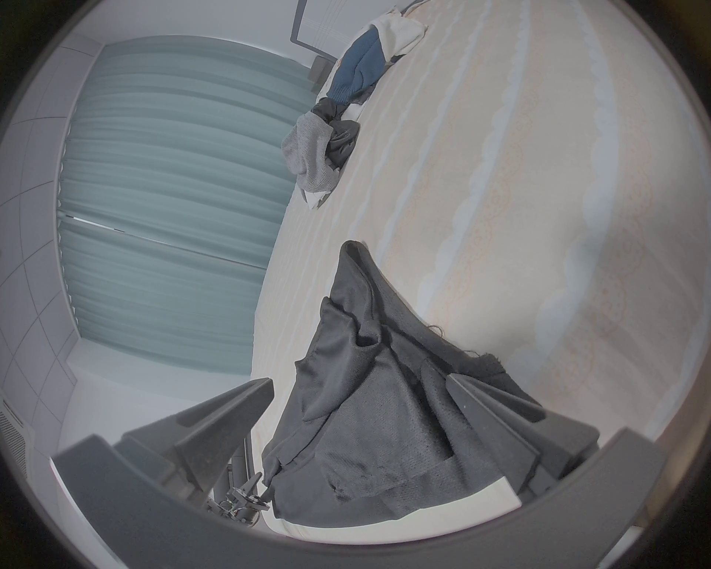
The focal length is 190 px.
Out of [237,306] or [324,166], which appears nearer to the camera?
[324,166]

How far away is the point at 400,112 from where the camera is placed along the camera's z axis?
0.678 feet

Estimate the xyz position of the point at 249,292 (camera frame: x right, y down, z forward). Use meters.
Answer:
(-1.023, 0.071, 1.712)

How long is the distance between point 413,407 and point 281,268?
701 millimetres

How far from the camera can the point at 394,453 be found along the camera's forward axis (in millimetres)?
97

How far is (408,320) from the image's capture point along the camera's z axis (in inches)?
5.30

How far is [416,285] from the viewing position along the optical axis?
0.14m

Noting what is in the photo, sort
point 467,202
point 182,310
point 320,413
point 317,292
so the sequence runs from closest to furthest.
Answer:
point 467,202, point 320,413, point 317,292, point 182,310

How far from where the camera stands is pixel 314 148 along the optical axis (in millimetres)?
315

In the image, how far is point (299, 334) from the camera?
0.35m

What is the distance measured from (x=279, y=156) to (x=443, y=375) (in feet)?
5.45

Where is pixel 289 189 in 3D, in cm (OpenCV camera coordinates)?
(-53.5, -76.8, 139.9)

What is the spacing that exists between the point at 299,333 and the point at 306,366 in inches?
4.50

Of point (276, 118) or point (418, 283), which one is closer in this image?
point (418, 283)

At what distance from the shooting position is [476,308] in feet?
0.32

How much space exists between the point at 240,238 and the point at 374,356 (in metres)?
1.69

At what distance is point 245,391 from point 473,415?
97mm

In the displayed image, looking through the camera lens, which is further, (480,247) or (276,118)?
(276,118)

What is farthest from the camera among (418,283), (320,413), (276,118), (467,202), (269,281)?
(276,118)

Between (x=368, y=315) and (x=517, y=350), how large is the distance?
11.0 centimetres

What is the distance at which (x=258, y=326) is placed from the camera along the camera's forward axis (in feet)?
3.40

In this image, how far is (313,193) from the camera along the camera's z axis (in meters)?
0.39

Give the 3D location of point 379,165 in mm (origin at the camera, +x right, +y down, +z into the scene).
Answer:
(31, -156, 225)
